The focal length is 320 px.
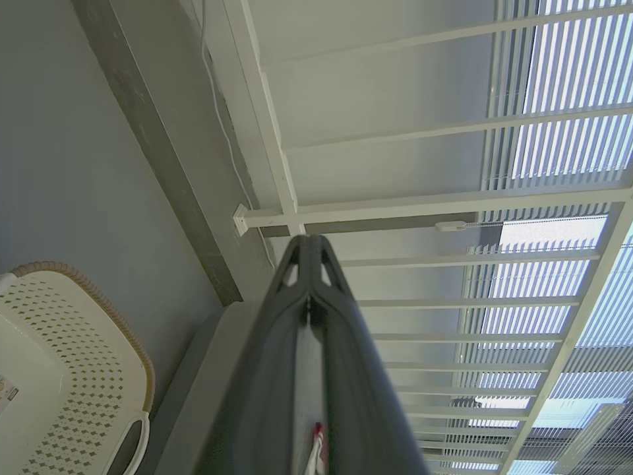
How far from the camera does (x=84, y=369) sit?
46.2 cm

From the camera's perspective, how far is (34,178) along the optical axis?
43.3 centimetres

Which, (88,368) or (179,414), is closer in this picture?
(88,368)

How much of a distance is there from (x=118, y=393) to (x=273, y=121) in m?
0.612

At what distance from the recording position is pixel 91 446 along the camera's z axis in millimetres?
412

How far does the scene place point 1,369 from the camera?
14.88 inches

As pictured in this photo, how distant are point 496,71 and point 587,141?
0.333 metres

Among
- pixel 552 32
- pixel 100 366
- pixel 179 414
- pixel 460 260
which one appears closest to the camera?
pixel 100 366

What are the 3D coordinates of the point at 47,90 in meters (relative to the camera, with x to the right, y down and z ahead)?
(-0.419, -0.230, 0.454)

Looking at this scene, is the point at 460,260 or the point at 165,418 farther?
the point at 460,260

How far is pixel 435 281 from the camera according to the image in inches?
43.39

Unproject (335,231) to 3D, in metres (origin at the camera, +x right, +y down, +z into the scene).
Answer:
(0.071, -0.023, 1.166)

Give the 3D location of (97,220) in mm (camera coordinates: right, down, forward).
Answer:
(-389, -31, 541)

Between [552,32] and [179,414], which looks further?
[552,32]

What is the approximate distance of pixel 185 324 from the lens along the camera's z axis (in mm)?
779

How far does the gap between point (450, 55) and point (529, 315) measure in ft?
2.874

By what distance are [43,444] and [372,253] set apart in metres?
1.028

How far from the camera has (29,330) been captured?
16.02 inches

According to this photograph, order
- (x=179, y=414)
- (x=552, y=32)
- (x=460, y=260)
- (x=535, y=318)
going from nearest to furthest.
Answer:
(x=179, y=414)
(x=552, y=32)
(x=460, y=260)
(x=535, y=318)

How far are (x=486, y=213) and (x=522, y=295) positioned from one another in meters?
0.318

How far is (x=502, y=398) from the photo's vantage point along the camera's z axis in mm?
1413

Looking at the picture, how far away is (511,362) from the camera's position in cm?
127.8

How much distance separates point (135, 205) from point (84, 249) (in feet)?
0.487
